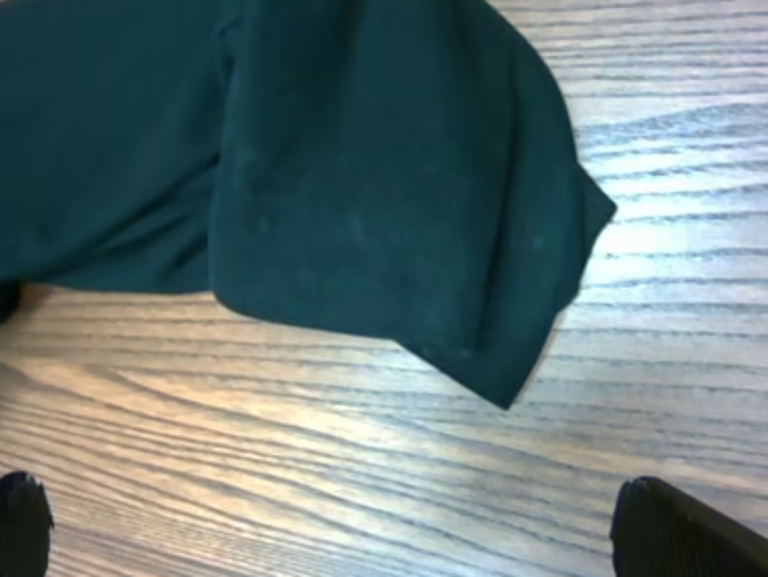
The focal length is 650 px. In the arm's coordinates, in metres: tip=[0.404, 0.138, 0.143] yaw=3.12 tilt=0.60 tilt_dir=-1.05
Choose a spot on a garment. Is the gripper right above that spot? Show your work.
Garment: pixel (252, 122)
Going straight down, the gripper lands at: (469, 400)
Offset right in the image ≈ -0.071 m
Offset up in the image ≈ 0.098 m
Image right, in the arm's axes = (cos(yaw), sin(yaw)) = (cos(3.12), sin(3.12)) = (-1.000, 0.022)
Image up, in the arm's axes = (-sin(yaw), cos(yaw)) = (-0.022, -1.000)
Move = offset right × image right + offset up × image up = -0.071 × (-1.000, 0.022) + 0.098 × (-0.022, -1.000) = (0.069, -0.100) m
Target = tip + move = (0.404, 0.138) + (0.069, -0.100) = (0.473, 0.038) m
Length of the move = √(0.069² + (-0.100)²) = 0.121 m
Lined up (within 0.02 m)? 0.121 ≥ 0.02, so no
